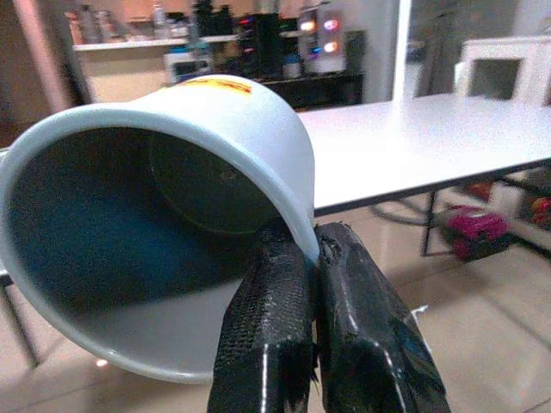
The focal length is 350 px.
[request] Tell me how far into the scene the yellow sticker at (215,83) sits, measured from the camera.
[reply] The yellow sticker at (215,83) sits 10.0 cm from the camera.
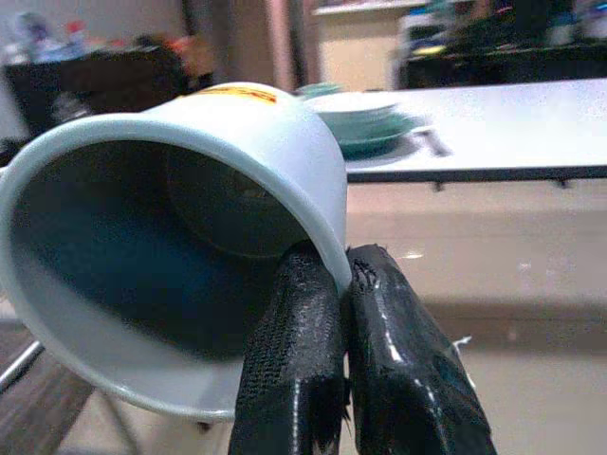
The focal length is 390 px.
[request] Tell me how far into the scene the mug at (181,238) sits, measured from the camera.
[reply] The mug at (181,238) sits 14.1 cm from the camera.
